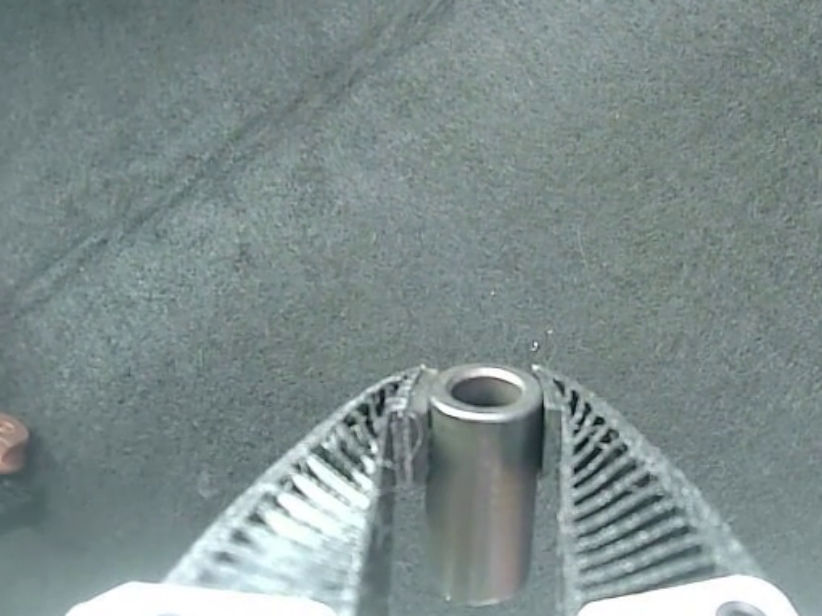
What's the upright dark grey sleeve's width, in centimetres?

I'd estimate 1.9 cm.

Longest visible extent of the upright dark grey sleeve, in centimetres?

close to 4.2 cm

